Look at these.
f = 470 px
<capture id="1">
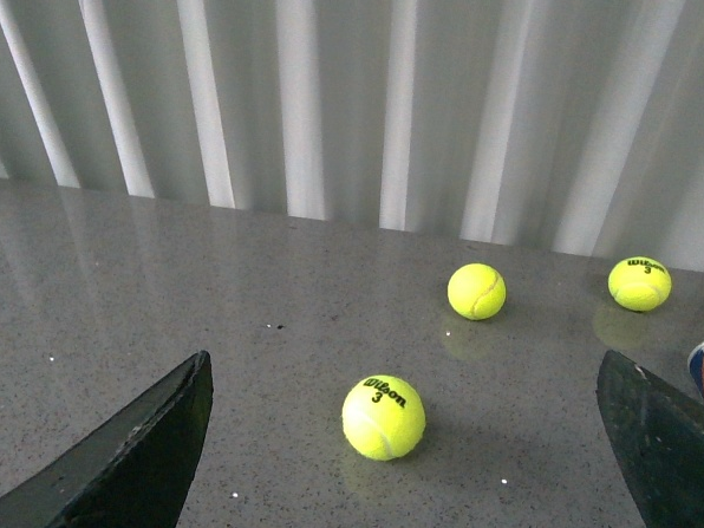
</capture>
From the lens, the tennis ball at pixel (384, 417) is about 35.6 cm away.
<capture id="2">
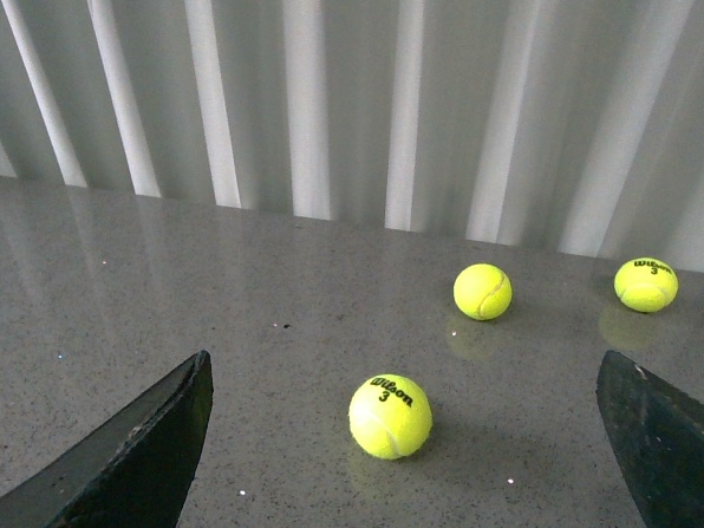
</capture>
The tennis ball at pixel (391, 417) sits 35.8 cm from the camera.
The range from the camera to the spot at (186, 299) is 57.4 cm.
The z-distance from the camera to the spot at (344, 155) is 71.4 cm.
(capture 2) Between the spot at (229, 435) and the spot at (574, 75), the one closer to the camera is the spot at (229, 435).
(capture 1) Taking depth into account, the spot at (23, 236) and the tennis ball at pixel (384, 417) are 62.7 cm apart.
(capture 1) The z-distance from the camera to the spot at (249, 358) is 48.5 cm.
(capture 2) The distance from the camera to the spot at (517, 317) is 56.8 cm.
